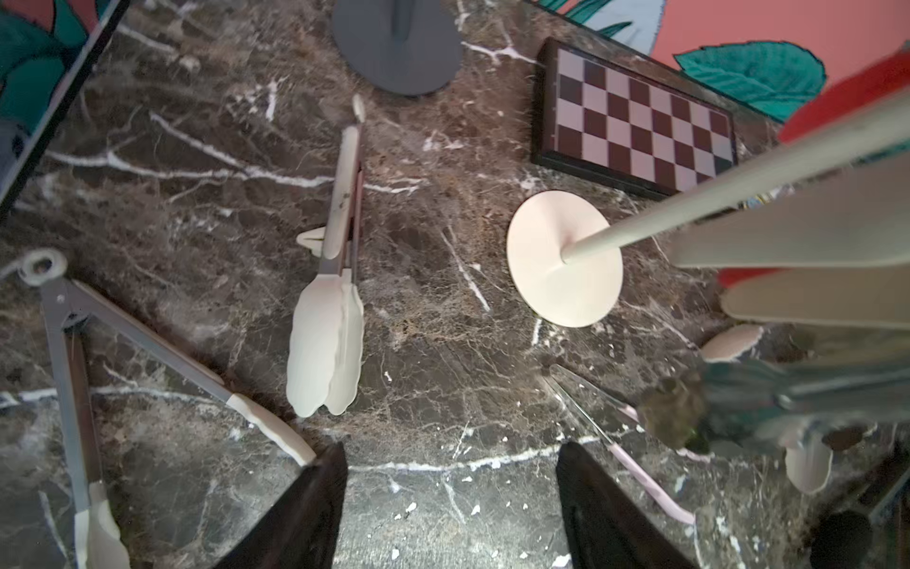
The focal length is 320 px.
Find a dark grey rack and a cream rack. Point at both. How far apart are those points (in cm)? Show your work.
Dark grey rack: at (398, 53), depth ≈ 33.6 cm
Cream rack: at (564, 259), depth ≈ 33.1 cm
Difference in the image plane ≈ 26.6 cm
Depth difference = 33.6 - 33.1 = 0.5 cm
Distance = √(difference in the image plane² + depth difference²) = √(26.6² + 0.5²) = 26.6 cm
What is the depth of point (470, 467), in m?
0.27
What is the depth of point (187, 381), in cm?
23.1
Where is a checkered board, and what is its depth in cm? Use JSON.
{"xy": [635, 113], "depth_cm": 37.8}
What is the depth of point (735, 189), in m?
0.18
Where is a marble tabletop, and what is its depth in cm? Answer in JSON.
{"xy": [418, 354], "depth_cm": 27.9}
